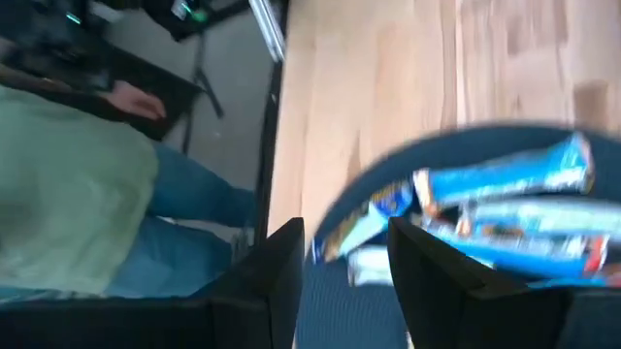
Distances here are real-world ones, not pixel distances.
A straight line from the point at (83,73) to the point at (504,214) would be 56.3 cm long.
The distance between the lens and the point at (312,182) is 38.0 cm.
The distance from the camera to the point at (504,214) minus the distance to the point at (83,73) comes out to -22.1 cm.
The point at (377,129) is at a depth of 34.5 cm.
